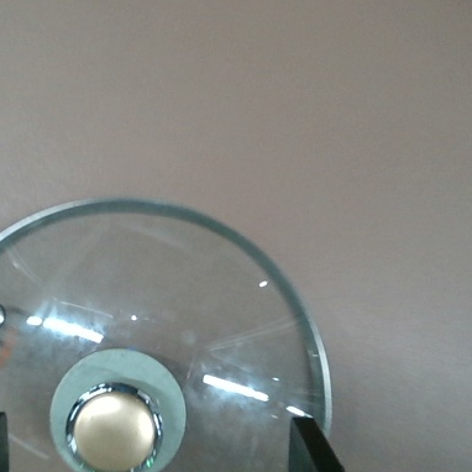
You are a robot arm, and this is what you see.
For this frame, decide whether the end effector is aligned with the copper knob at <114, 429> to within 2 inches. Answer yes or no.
yes
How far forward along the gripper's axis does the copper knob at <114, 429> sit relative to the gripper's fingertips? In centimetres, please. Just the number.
5.0
